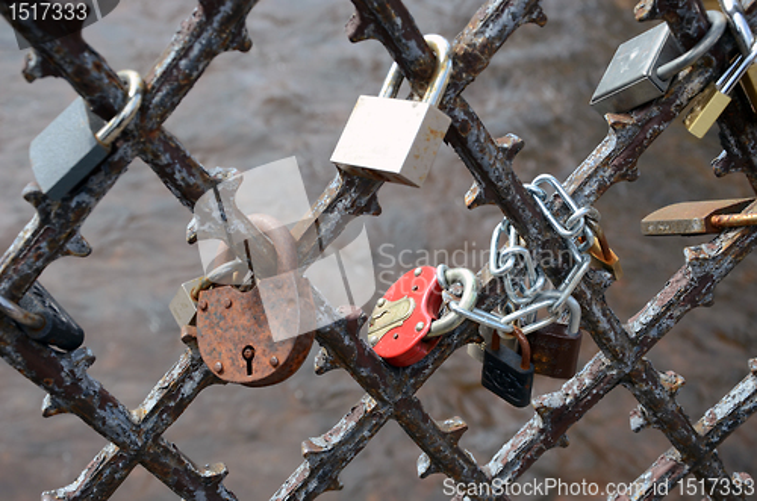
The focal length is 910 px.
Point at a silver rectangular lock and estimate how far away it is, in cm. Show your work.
Location: (397, 129)
Edges: (361, 174), (448, 44)
Size in the image = √((448 − 361)² + (174 − 44)²) = 156 px
Real size ≈ 8.4 cm
Distance = focal length × real size / size in the image = 910 × 8.4 / 156 = 49.0 cm
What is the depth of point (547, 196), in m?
0.600
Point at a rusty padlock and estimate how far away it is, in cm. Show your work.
Location: (259, 321)
Edges: (233, 382), (292, 238)
Size in the image = √((292 − 233)² + (382 − 238)²) = 156 px
Real size ≈ 8.7 cm
Distance = focal length × real size / size in the image = 910 × 8.7 / 156 = 50.7 cm
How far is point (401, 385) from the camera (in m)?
0.638
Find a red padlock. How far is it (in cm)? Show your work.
Location: (406, 318)
Edges: (388, 362), (427, 267)
Size in the image = √((427 − 388)² + (362 − 267)²) = 103 px
Real size ≈ 6.9 cm
Distance = focal length × real size / size in the image = 910 × 6.9 / 103 = 61.0 cm
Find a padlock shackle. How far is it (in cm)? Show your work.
Location: (124, 112)
Edges: (106, 147), (138, 73)
Size in the image = √((138 − 106)² + (147 − 73)²) = 81 px
Real size ≈ 4.1 cm
Distance = focal length × real size / size in the image = 910 × 4.1 / 81 = 46.1 cm
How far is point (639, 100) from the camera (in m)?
0.610
